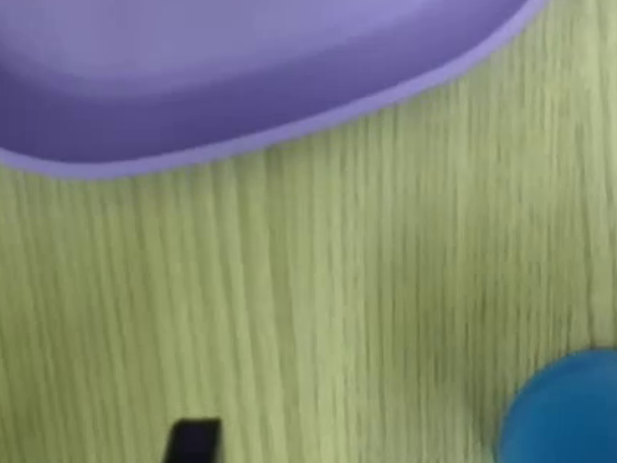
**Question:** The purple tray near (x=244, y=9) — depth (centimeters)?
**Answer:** The camera is 27.8 cm from the purple tray near (x=244, y=9).

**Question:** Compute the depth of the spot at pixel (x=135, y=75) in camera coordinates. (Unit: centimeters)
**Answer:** Approximately 28.1 cm.

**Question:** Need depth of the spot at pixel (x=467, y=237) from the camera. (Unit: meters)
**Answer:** Close to 0.293 m.

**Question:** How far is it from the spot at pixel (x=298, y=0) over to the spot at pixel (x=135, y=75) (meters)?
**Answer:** Roughly 0.045 m.

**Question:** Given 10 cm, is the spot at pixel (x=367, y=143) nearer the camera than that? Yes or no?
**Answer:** no

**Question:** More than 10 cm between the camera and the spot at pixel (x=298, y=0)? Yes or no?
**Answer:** yes

